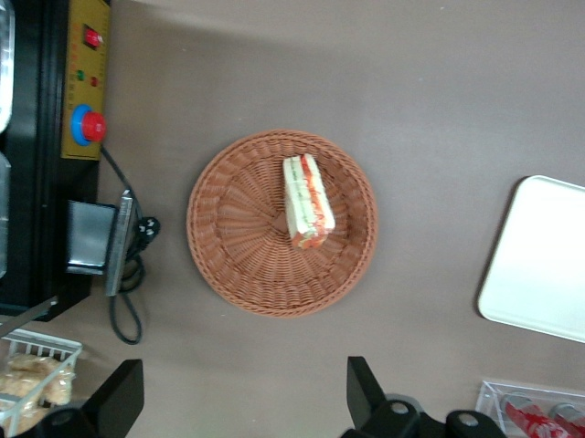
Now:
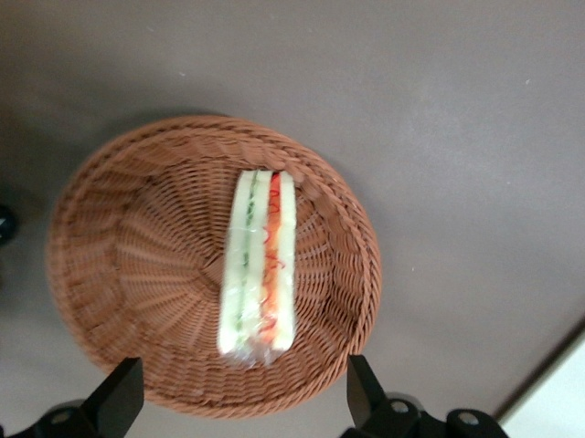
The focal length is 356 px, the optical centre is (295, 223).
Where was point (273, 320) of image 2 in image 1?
[322, 215]
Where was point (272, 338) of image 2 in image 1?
[324, 222]
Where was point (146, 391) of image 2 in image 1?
[254, 305]
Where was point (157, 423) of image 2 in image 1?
[259, 350]
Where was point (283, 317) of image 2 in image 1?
[327, 213]
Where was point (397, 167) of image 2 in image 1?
[366, 140]
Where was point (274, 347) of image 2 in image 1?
[326, 227]
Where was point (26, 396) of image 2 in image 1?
[171, 348]
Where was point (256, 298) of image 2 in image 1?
[310, 208]
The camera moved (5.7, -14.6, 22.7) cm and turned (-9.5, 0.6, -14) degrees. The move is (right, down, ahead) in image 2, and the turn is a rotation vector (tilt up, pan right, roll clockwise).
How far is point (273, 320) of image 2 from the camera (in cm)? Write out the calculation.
In image 1: (322, 215)
Lens distortion: small
Corrected for the turn = (322, 215) rotated by (9.5, -0.6, 14) degrees = (327, 162)
Disparity in y = 162 − 320 = -158 px
Pixels from centre = 162 − 223 = -61 px
Depth = (focal length × move down − pixels from centre × move ahead) / disparity = (356 × (-14.6) − (-61) × 22.7) / (-158) = (-5197.6 − (-1384.7)) / (-158) = -3812.9 / (-158) = 24.1 cm
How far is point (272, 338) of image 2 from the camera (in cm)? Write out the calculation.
In image 1: (324, 222)
Lens distortion: small
Corrected for the turn = (324, 222) rotated by (9.5, -0.6, 14) degrees = (327, 170)
Disparity in y = 170 − 338 = -168 px
Pixels from centre = 170 − 223 = -53 px
Depth = (focal length × move down − pixels from centre × move ahead) / disparity = (356 × (-14.6) − (-53) × 22.7) / (-168) = (-5197.6 − (-1203.1)) / (-168) = -3994.5 / (-168) = 23.8 cm
